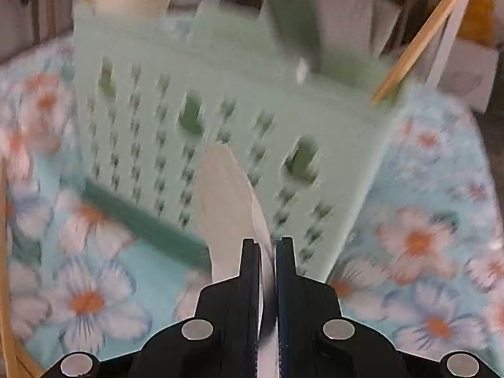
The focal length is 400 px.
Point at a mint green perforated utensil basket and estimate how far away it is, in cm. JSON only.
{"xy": [157, 94], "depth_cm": 18.1}
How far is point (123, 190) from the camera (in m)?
0.23
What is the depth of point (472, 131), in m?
0.43
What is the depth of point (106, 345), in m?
0.17
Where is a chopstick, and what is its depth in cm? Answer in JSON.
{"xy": [399, 74], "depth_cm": 15.9}
